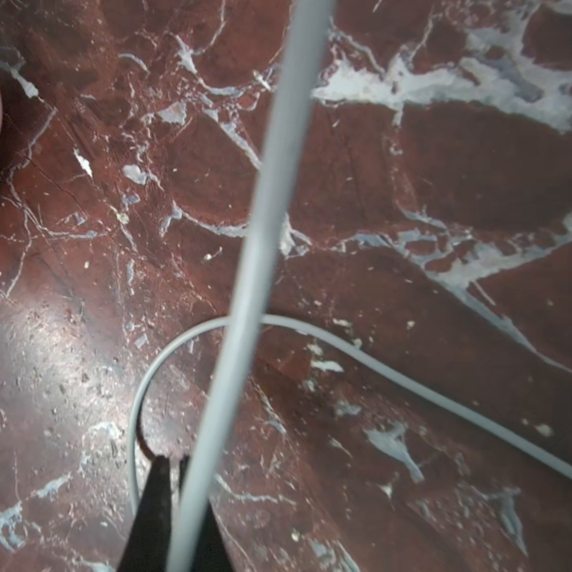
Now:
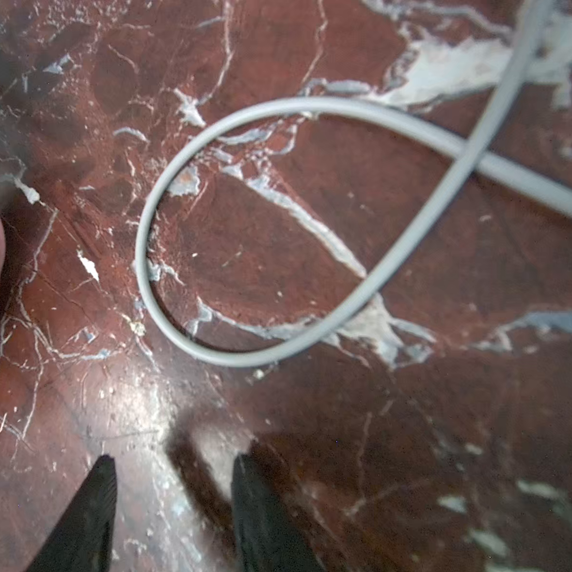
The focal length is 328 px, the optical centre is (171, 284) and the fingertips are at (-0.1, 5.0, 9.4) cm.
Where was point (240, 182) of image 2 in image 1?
[215, 123]
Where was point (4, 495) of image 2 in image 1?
out of view
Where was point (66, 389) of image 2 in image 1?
[53, 259]
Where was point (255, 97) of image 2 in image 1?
[236, 63]
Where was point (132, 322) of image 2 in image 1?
[118, 213]
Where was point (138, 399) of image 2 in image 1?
[117, 270]
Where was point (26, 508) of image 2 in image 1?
[6, 351]
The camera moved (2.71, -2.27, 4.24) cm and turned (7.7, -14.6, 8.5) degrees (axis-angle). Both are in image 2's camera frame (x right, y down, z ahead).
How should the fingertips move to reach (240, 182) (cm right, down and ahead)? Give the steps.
Same point in image 1: (215, 123)
Lens distortion: small
With the camera's turn undone = (215, 123) rotated by (-7.7, 14.6, -8.5) degrees = (278, 156)
Parallax in x = 278 - 240 = 38 px
Pixels from centre = 278 - 171 = 107 px
Depth = (focal length × move right - pixels from centre × move ahead) / parallax = (328 × 2.71 - 107 × 4.24) / 38 = (888.88 - 453.68) / 38 = 435.2 / 38 = 11.5 cm
Right of the camera ≈ 2.4 cm
Down from the camera ≈ -3.3 cm
Offset = (right, down, depth) - fingertips = (2.4, -3.3, 11.5) - (-0.1, 5.0, 9.4) = (2.5, -8.3, 2.1) cm
Between the fingers? no
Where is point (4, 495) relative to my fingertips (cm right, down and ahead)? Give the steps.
Same point in image 1: out of view, so can't triangulate
Depth by eye ≈ 14.3 cm
Right of the camera ≈ -7.3 cm
Down from the camera ≈ 8.6 cm
Offset = (right, down, depth) - fingertips = (-7.3, 8.6, 14.3) - (-0.1, 5.0, 9.4) = (-7.2, 3.6, 4.9) cm
Between the fingers? no
